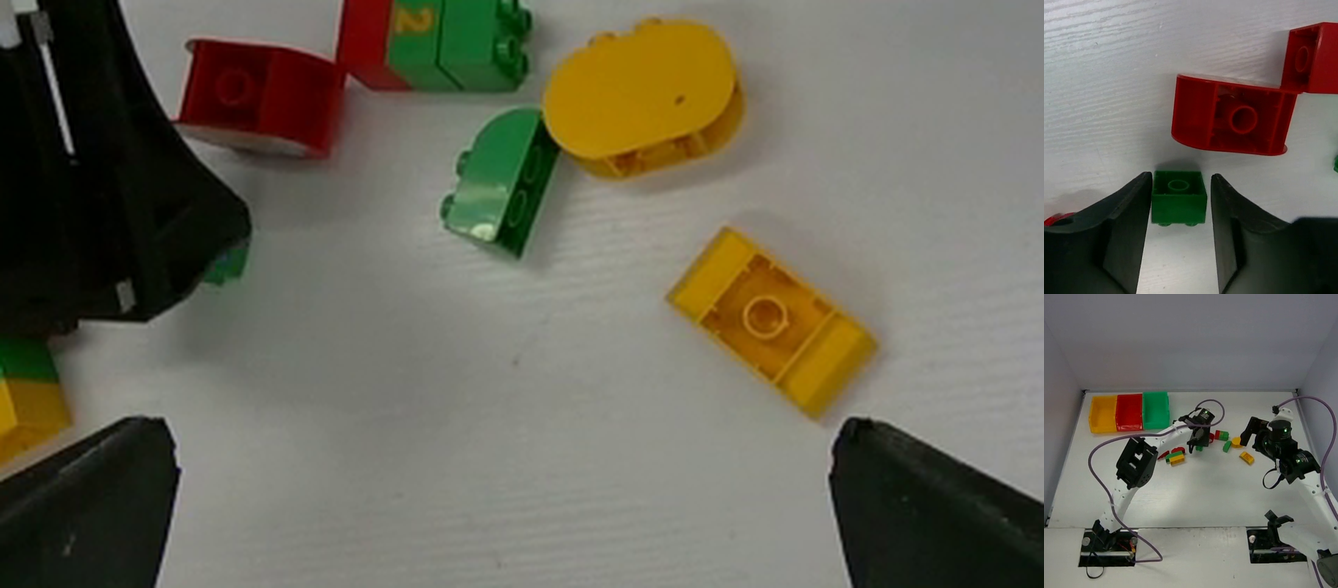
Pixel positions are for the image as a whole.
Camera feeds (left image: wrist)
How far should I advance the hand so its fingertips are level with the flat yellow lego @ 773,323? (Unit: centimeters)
14.0
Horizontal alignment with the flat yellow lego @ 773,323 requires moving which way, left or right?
right
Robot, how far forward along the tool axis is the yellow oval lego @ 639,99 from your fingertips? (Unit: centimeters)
19.6
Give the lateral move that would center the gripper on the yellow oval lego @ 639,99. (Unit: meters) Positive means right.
+0.044
